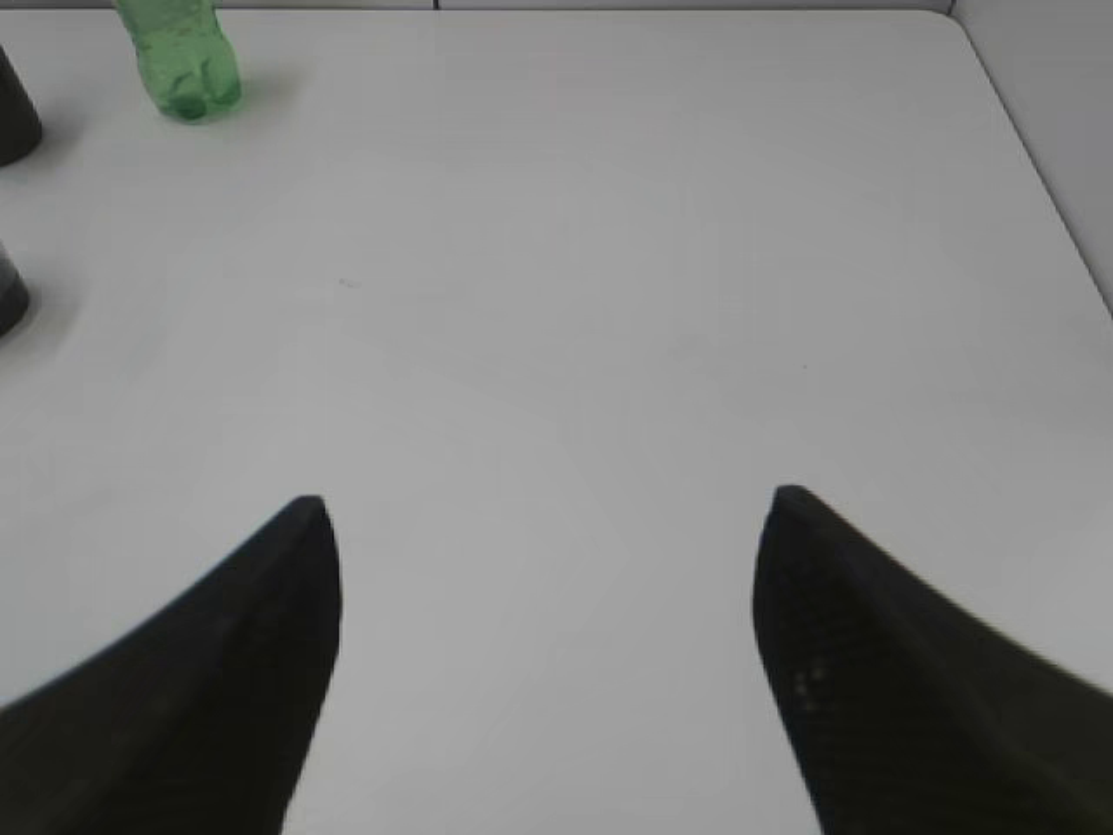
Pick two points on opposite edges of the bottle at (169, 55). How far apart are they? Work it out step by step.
Physical size: about 5.2 cm
Opposite edges: (139, 67), (223, 36)
Size in pixels = sqrt((223 - 139)^2 + (67 - 36)^2) = 90 px
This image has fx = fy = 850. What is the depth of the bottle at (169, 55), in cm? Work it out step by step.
Distance from the camera = focal length * physical size / size in pixels = 850 * 5.2 / 90 = 49.1 cm
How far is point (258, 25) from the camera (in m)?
0.62
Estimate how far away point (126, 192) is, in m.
0.51
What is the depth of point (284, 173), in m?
0.52
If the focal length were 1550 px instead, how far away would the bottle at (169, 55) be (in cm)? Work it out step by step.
Distance from the camera = focal length * physical size / size in pixels = 1550 * 5.2 / 90 = 89.6 cm
